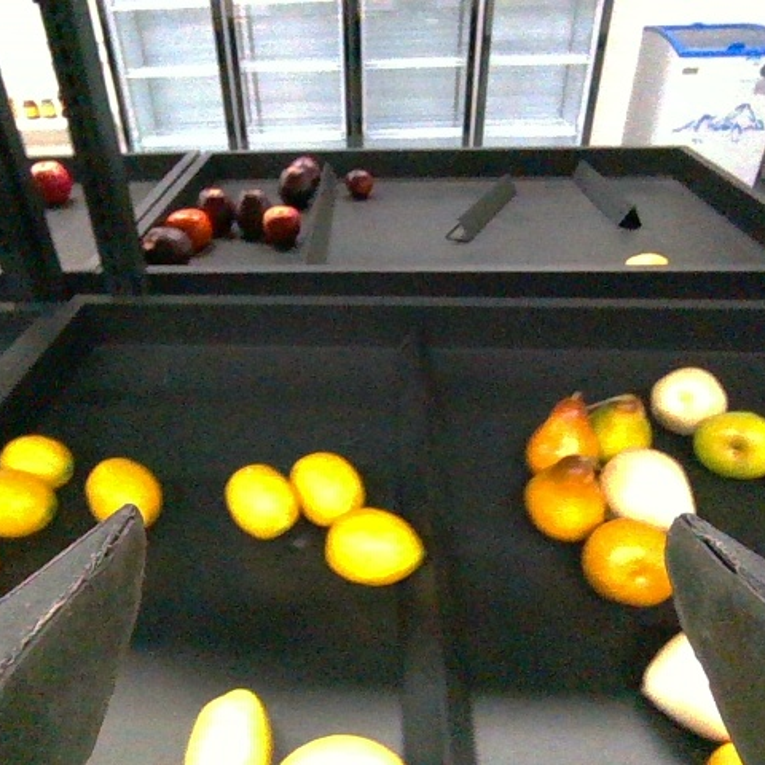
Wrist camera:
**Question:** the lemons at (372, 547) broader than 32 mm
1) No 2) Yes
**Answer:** 2

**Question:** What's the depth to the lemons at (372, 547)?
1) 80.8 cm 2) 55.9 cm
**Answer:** 2

